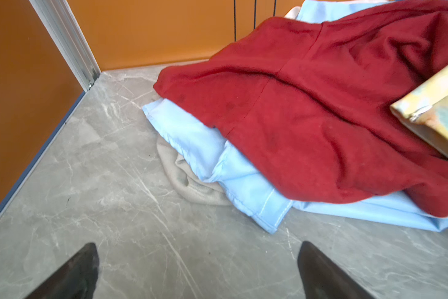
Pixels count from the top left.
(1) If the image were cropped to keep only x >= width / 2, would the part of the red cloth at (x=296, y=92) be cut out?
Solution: no
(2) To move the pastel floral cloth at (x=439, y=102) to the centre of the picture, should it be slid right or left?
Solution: left
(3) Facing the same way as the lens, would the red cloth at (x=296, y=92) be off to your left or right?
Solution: right
